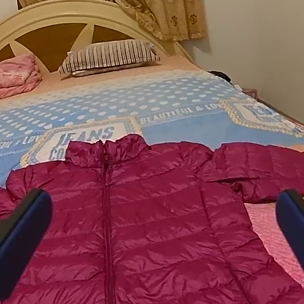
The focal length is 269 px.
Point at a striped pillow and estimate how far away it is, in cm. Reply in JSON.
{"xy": [109, 56], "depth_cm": 164.0}
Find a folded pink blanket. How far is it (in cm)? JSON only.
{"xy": [2, 78], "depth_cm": 143.2}
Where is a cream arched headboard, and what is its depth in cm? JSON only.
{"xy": [47, 12], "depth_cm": 175.4}
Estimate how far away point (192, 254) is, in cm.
29.6
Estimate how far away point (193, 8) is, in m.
1.964
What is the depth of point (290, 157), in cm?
46.0
